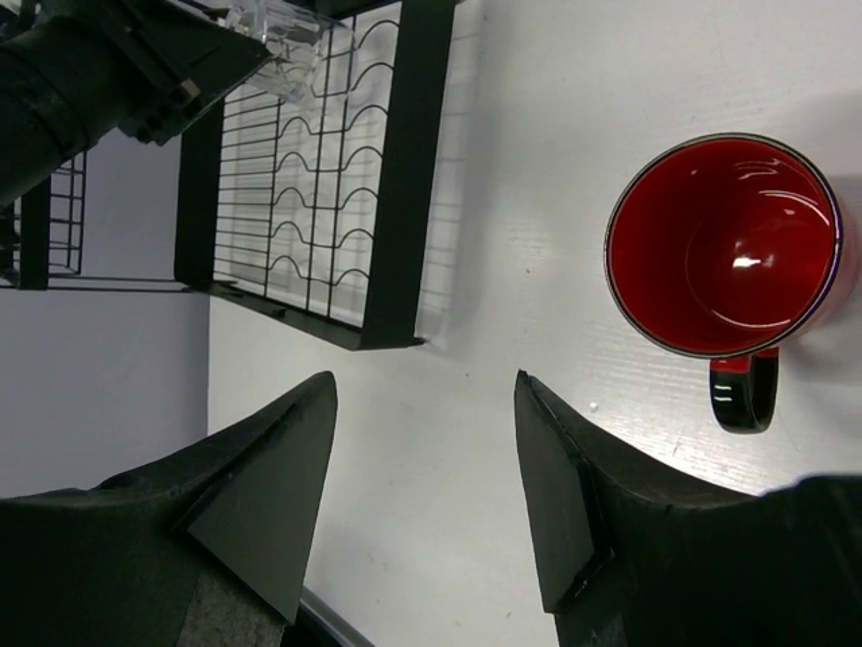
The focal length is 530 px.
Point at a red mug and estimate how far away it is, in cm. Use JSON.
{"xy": [732, 248], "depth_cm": 27.0}
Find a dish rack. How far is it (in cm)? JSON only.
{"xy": [306, 196], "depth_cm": 53.4}
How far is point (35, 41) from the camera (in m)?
0.27
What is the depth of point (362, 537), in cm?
50.8
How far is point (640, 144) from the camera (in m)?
0.31
